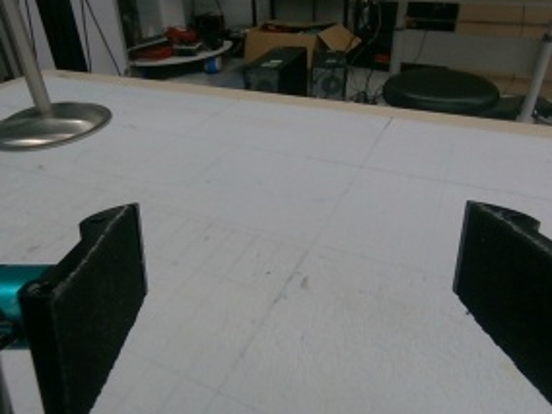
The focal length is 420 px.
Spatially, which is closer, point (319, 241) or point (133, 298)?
point (133, 298)

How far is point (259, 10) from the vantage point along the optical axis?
373.1cm

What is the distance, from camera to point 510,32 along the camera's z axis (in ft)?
6.18

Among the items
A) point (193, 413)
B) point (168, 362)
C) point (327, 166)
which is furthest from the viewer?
point (327, 166)

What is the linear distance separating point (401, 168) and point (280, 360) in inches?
9.22

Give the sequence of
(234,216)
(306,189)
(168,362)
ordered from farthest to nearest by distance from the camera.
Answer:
1. (306,189)
2. (234,216)
3. (168,362)

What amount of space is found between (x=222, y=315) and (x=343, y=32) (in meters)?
2.93

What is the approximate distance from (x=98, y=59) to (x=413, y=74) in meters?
1.67

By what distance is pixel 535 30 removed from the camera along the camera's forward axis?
72.18 inches

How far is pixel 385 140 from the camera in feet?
1.44

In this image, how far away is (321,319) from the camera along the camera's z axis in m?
0.24

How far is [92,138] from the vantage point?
0.47 metres

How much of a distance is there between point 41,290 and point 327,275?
0.22 metres

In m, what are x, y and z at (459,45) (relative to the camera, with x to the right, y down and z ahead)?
(0.776, -0.684, 1.826)

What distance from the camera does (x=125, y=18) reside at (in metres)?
3.14

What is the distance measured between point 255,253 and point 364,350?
0.10 metres

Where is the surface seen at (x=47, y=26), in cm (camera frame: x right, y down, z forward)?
(-76.7, -60.8, 138.1)

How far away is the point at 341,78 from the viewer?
1.90 metres

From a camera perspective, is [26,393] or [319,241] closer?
[26,393]

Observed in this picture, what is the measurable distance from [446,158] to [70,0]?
1513mm

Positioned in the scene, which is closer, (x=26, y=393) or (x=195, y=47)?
(x=26, y=393)

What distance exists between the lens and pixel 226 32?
3613mm

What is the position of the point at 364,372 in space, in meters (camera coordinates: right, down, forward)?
(0.044, 0.083, 0.212)
